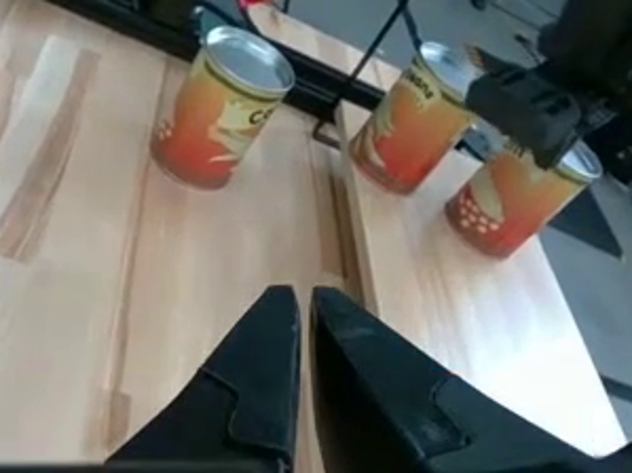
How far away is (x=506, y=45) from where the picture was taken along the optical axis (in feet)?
12.519

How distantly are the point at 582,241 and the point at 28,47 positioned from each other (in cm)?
254.1

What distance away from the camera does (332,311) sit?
0.096 metres

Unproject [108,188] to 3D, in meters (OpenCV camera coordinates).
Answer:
(-0.138, -0.032, 0.450)

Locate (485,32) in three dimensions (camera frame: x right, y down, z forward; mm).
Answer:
(903, -1103, 3792)

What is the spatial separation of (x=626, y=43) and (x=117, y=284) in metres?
0.320

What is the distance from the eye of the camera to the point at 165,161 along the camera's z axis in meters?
0.491

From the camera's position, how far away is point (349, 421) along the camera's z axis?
80 mm

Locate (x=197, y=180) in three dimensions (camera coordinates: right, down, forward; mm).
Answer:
(-86, -40, 494)

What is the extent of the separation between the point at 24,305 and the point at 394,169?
0.292 meters

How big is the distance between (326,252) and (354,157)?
3.14 inches

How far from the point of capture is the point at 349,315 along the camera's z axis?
95 millimetres

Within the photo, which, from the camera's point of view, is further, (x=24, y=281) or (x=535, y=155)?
(x=535, y=155)

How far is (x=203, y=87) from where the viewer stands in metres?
0.450

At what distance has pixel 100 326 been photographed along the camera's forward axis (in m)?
0.377

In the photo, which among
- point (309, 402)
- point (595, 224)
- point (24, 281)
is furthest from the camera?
point (595, 224)

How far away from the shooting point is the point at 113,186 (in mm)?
454

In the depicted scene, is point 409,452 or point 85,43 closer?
point 409,452

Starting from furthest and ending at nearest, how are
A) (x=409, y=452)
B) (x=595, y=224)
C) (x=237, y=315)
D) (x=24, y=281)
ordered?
(x=595, y=224)
(x=237, y=315)
(x=24, y=281)
(x=409, y=452)

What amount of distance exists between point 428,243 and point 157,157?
21.1 cm

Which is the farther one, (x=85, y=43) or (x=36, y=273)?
(x=85, y=43)

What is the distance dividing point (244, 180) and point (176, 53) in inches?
6.02

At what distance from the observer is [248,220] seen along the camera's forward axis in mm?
507
